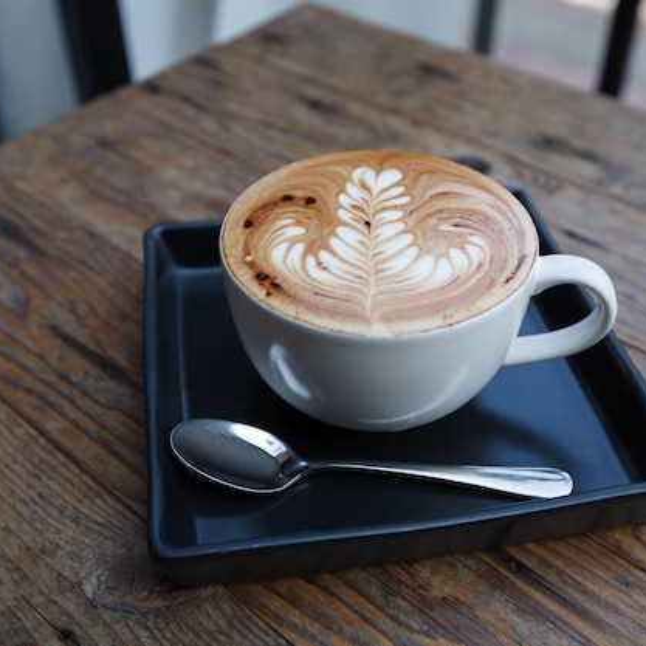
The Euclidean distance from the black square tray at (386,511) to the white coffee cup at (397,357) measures 5.3 cm.
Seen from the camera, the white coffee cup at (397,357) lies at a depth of 38.3 cm.
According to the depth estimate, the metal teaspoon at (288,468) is 40.9 cm from the camera.
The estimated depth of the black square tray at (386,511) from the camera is 40.3 cm.
